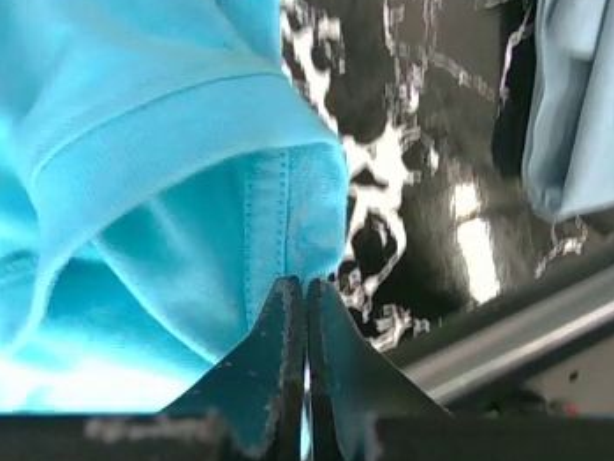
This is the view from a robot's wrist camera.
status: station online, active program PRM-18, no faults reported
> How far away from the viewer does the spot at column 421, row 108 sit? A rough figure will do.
Approx. 254 millimeters
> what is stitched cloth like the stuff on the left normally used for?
it's normally used for making clothes.
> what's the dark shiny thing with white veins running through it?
it's a glossy surface with a black and white marble pattern, like a tabletop.
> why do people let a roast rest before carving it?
resting lets the juices settle back into the meat so it stays moist when cut.
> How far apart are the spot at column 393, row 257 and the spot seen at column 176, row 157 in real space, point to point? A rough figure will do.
Approx. 152 millimeters
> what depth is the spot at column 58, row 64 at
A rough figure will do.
Approx. 163 millimeters
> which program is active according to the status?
PRM-18
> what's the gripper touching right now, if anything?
its tips look to be at the edge of the bright blue fabric.
